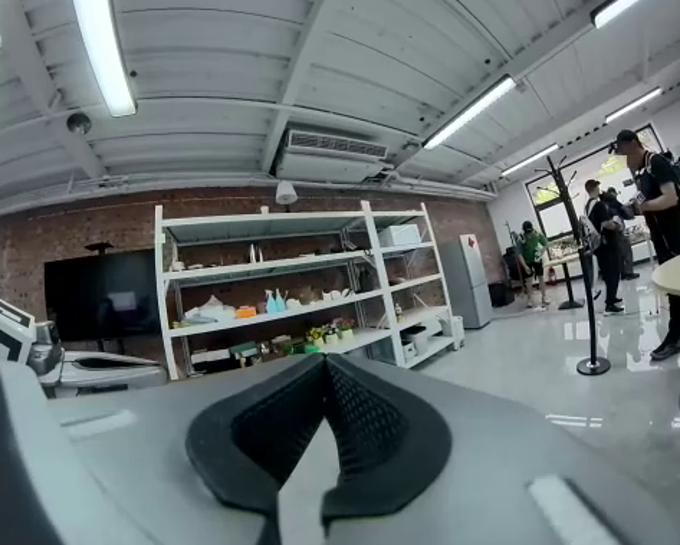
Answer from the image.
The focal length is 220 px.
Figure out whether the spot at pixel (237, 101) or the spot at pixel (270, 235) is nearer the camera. the spot at pixel (237, 101)
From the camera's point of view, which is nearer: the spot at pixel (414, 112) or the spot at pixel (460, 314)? the spot at pixel (414, 112)
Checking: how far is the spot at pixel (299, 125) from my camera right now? approximately 1.97 m
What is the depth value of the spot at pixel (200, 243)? approximately 1.93 m
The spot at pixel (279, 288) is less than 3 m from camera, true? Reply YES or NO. YES
